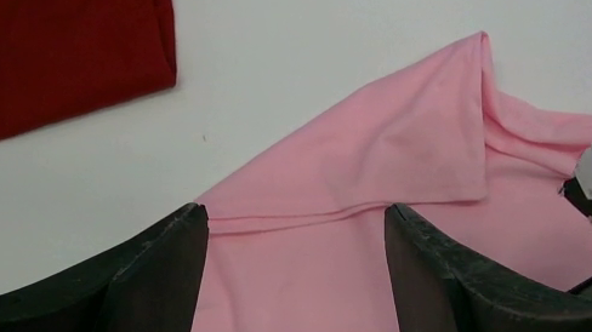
Is the red cloth at (46, 29) inside 250mm of the manipulator's finger tips? Format: JSON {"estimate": false}
